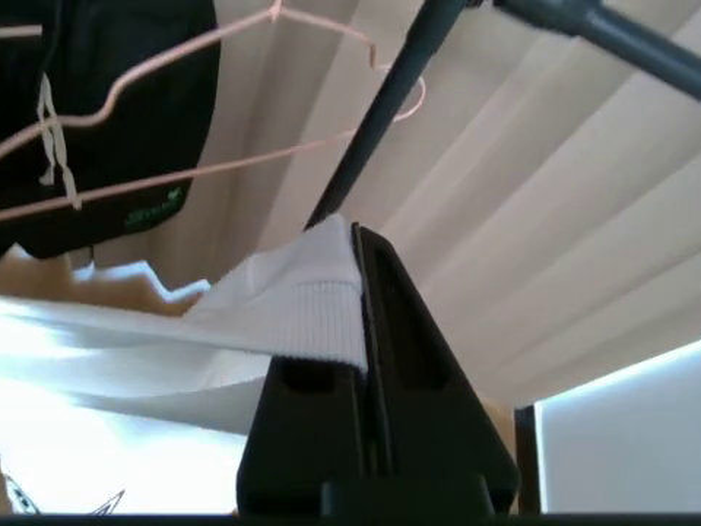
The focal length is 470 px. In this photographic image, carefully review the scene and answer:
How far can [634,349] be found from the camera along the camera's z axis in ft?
3.86

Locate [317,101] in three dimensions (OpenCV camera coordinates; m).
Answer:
(-0.056, -0.263, 0.776)

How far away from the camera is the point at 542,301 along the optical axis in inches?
43.73

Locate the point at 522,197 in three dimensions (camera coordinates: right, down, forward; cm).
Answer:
(30.7, -11.8, 89.3)

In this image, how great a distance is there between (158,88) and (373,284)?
18.64 inches

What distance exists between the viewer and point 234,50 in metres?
0.76

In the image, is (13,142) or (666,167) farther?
(666,167)

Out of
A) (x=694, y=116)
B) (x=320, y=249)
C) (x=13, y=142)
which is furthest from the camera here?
(x=694, y=116)

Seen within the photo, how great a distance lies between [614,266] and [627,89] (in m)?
0.40

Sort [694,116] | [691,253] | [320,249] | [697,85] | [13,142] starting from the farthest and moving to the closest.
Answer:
[691,253], [694,116], [13,142], [697,85], [320,249]

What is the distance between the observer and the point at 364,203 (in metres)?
0.98

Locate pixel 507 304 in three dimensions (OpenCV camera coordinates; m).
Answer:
(0.361, 0.097, 1.147)

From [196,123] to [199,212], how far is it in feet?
1.75

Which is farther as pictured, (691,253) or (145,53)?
(691,253)

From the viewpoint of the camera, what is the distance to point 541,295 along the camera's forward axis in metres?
1.10

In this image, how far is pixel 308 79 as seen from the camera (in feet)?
2.50

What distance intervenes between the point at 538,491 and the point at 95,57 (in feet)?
4.65

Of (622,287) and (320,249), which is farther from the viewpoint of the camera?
(622,287)

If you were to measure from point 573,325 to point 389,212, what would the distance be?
1.745 feet

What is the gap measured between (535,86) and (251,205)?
0.58 m

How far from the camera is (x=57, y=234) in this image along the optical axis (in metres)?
0.59

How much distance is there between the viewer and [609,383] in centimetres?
126.5

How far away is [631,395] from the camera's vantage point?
1197 mm
